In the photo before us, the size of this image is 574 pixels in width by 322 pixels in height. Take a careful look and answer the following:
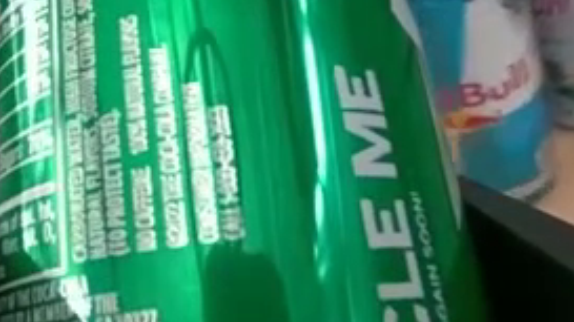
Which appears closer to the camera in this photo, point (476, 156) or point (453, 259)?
point (453, 259)

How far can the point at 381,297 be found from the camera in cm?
7.3

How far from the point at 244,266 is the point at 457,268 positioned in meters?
0.03

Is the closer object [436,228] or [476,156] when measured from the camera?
[436,228]

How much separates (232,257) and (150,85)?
0.02 metres

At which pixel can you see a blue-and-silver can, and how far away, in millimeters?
(472, 41), 262 millimeters

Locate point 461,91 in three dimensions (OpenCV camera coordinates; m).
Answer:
(0.066, -0.028, 0.278)

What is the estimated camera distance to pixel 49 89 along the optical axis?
0.252ft

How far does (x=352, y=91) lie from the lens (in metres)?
0.08

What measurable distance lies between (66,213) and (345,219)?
0.03m

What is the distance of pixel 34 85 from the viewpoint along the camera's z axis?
78mm

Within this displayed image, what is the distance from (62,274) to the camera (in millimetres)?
71

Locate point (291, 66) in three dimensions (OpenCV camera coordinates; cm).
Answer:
(0.0, -1.1, 7.7)

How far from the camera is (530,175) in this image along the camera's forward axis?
31.8 cm

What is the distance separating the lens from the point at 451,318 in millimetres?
78

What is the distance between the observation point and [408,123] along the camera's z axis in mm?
85

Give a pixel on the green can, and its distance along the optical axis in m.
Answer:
(228, 125), 0.073 m

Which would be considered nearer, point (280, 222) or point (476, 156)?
point (280, 222)
